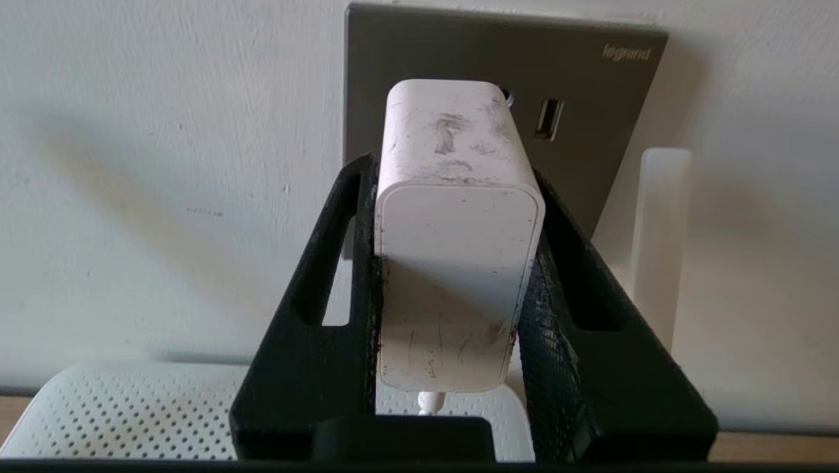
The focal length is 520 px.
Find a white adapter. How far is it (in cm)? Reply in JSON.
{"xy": [455, 236], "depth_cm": 9.6}
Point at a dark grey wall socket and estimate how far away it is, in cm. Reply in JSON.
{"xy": [585, 94], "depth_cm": 15.2}
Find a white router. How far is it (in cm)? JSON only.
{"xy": [128, 411], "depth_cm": 20.8}
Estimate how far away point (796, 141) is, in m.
0.170
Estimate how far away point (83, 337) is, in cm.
23.2
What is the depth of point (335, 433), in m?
0.061
